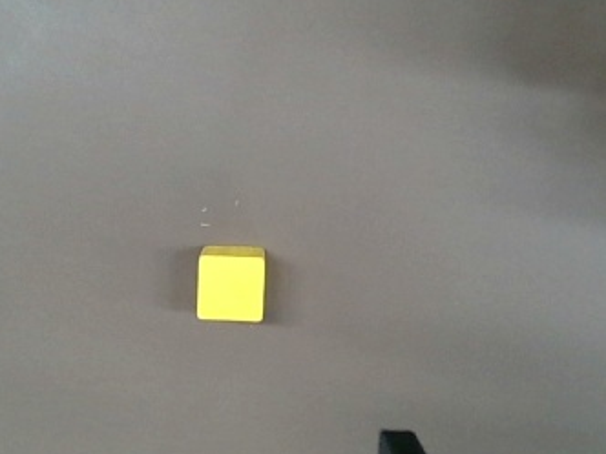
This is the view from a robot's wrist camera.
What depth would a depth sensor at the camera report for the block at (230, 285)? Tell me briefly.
Roughly 53.1 cm.
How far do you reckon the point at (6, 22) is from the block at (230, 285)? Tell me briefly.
About 27.8 cm apart.
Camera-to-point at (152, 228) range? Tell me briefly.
Roughly 57.1 cm.
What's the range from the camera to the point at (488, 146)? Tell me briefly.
The camera is 57.5 cm from the point at (488, 146).
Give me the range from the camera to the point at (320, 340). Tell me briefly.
That's 59.1 cm.
